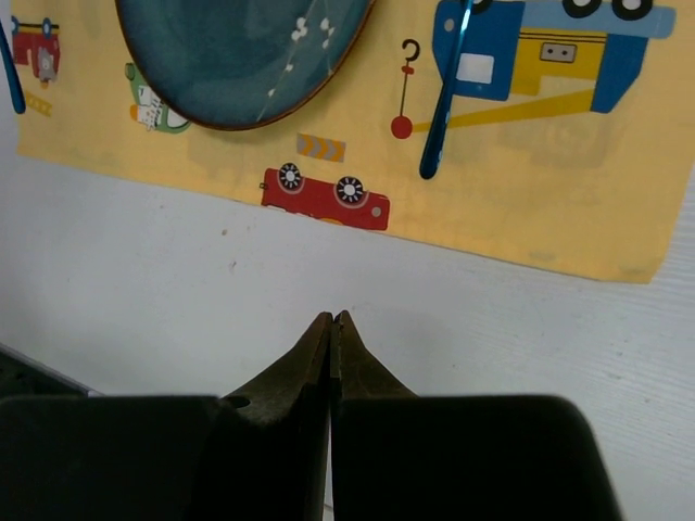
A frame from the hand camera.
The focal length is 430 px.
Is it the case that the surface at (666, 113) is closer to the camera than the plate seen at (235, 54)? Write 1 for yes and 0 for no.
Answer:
1
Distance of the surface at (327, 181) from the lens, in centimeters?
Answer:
It's 29.8 centimeters away.
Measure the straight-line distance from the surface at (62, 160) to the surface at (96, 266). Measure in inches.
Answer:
About 4.3 inches apart.
